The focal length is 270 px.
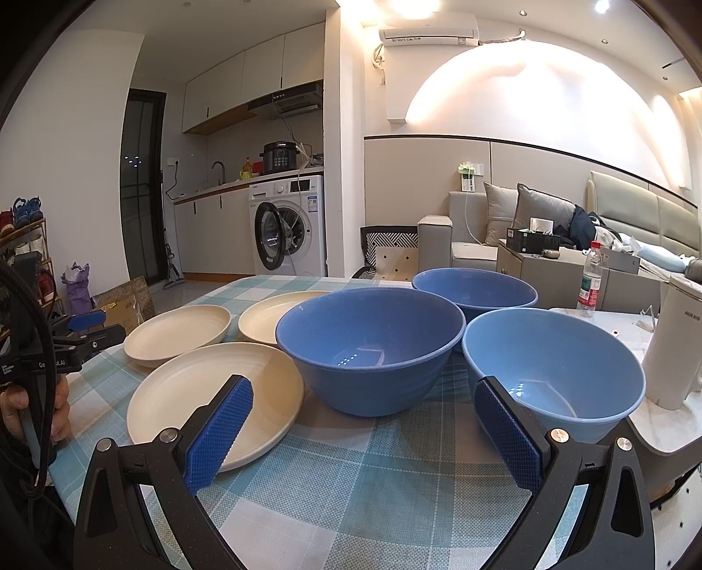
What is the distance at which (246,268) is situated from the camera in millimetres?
2144

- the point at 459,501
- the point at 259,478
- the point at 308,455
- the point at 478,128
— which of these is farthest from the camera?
the point at 478,128

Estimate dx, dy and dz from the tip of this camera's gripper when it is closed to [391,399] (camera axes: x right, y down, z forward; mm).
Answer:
(19, 32, 50)

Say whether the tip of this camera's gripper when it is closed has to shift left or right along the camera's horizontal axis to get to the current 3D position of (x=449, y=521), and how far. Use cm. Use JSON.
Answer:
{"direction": "right", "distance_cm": 5.4}

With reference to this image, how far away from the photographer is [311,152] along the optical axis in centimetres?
187.6

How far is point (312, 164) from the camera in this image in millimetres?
1714

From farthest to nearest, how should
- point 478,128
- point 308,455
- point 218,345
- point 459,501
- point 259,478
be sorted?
point 478,128 → point 218,345 → point 308,455 → point 259,478 → point 459,501

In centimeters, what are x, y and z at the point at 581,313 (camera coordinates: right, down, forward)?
(62.8, 3.2, 58.1)

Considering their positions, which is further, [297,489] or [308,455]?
[308,455]

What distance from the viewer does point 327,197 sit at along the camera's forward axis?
1.663m

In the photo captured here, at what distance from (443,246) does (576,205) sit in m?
1.003

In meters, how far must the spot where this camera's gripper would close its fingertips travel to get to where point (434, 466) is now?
0.107

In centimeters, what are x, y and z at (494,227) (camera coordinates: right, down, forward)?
(89.2, -51.0, 162.0)

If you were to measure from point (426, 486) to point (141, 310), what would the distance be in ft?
6.548

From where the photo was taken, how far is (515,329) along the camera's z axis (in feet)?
0.719

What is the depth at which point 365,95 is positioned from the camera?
1.787m

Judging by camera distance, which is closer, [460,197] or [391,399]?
[391,399]

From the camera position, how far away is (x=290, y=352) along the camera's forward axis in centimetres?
17.8

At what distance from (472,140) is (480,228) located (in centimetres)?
72.7

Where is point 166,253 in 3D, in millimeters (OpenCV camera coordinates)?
(-2017, -502, 2166)

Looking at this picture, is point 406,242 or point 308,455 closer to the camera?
point 308,455

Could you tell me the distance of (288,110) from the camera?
6.318 ft

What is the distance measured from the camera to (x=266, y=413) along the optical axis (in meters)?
0.215

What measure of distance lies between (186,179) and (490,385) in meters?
3.191

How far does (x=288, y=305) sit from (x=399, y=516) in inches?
15.12

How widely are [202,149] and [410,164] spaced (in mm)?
2341

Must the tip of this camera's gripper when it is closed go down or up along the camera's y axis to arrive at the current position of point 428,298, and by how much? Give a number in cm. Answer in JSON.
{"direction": "up", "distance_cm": 4.1}
